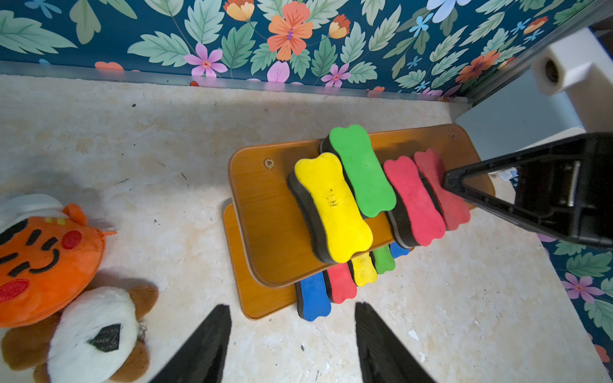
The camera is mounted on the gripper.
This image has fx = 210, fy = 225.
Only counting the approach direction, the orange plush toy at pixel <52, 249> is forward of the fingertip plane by 0.074 metres.
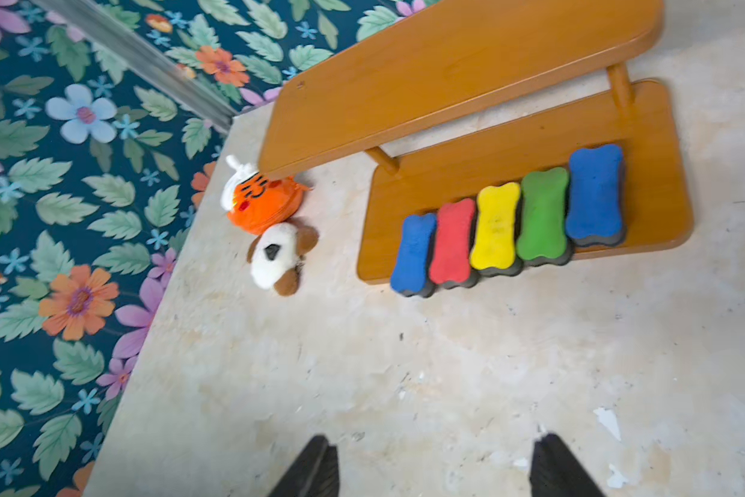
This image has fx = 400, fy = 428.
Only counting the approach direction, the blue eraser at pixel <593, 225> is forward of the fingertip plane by 0.186 metres.
